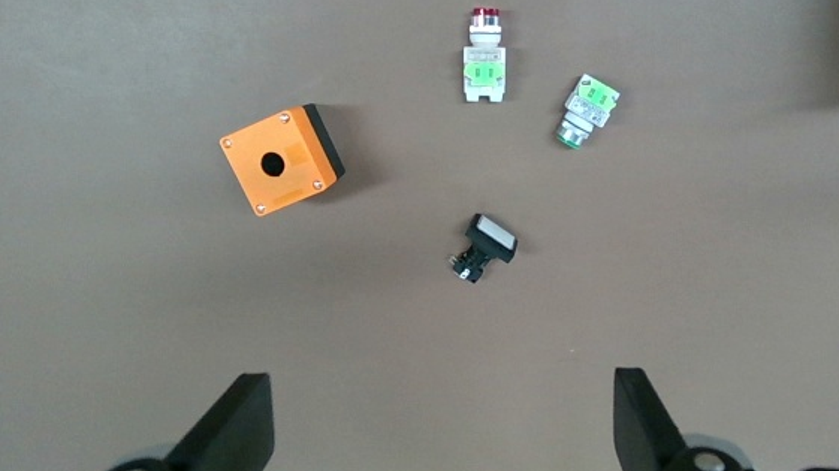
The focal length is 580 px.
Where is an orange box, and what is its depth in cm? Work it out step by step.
Pixel: (284, 159)
Edge pixels: (237, 179), (329, 139)
Size in the image = sqrt((329 - 237)**2 + (179 - 139)**2) = 100 px
True size ~ 8.8 cm
Distance from the camera = focal length * true size / size in the image = 580 * 8.8 / 100 = 51.0 cm
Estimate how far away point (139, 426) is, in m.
0.644
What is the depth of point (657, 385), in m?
0.604
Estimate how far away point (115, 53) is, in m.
0.555
